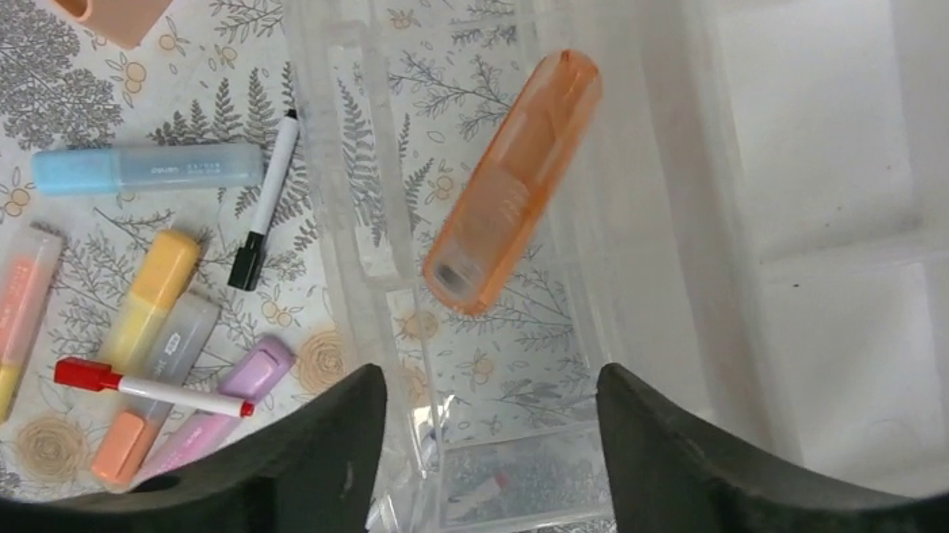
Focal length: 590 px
Operator: If a robot asked for the item further right, in the camera's view, chose wrongly, which did it take, the orange highlighter at (x=485, y=236) or the yellow highlighter at (x=173, y=250)?
(a) the orange highlighter
(b) the yellow highlighter
Robot: b
Operator: Poking the yellow highlighter at (x=173, y=250) so it drifts toward the orange highlighter at (x=485, y=236): right or left side, as the camera sees it?
(a) left
(b) right
Robot: a
